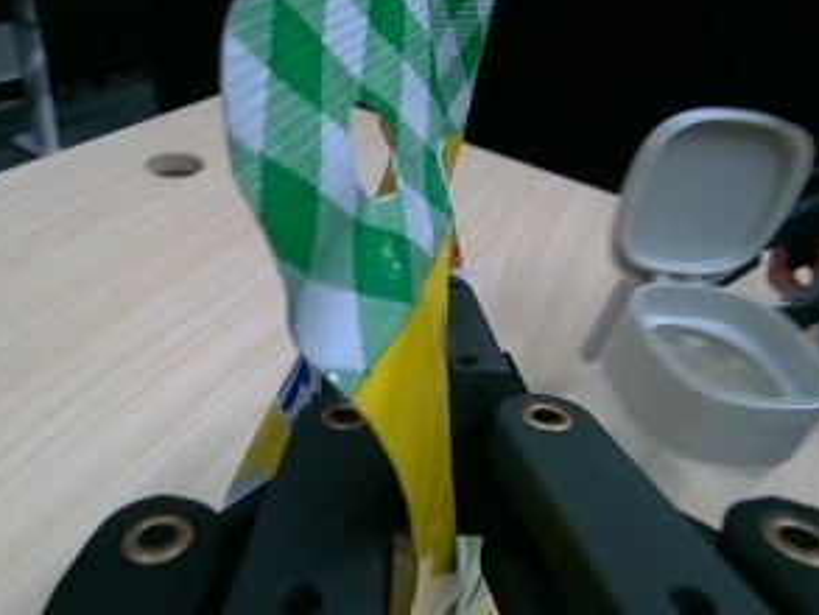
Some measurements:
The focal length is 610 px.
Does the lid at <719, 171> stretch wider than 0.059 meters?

yes

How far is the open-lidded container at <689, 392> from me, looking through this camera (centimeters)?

approximately 22.6 centimeters

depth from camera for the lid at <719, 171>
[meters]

approximately 0.263 meters

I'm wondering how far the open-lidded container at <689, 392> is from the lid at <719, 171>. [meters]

approximately 0.103 meters

